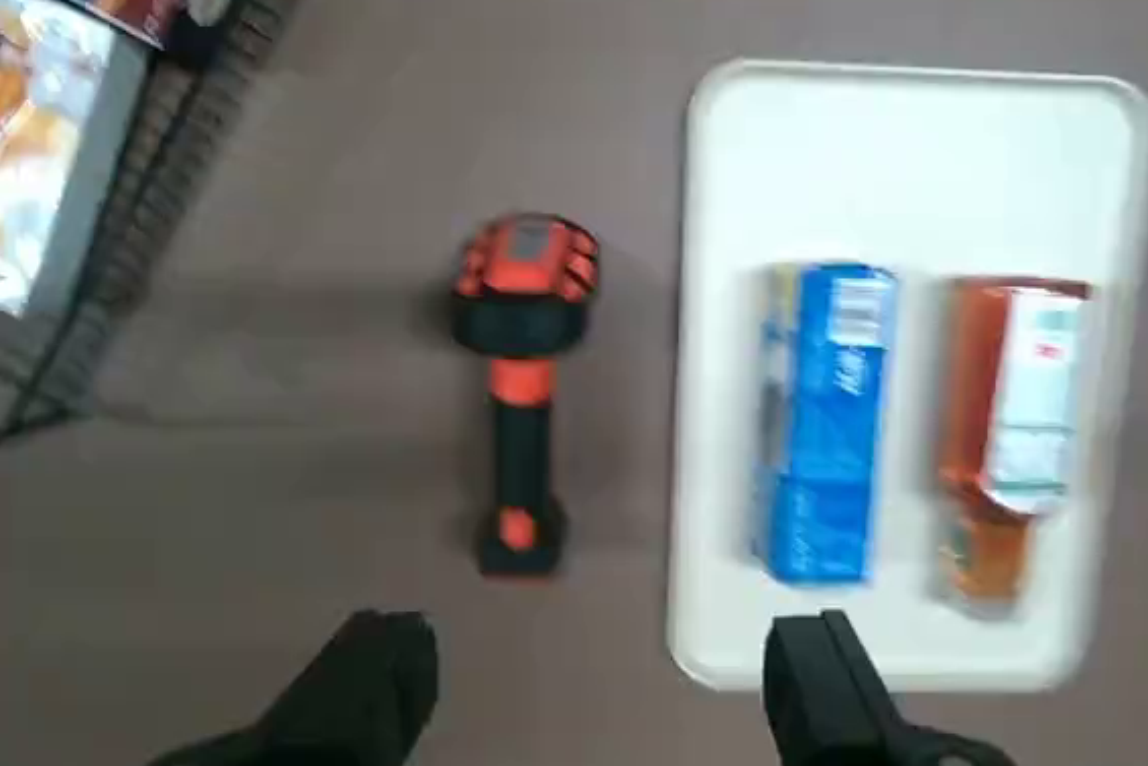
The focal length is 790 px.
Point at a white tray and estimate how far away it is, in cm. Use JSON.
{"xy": [911, 653], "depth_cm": 51.2}
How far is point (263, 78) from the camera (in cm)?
43.5
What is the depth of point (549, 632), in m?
0.502
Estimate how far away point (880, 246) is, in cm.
46.0
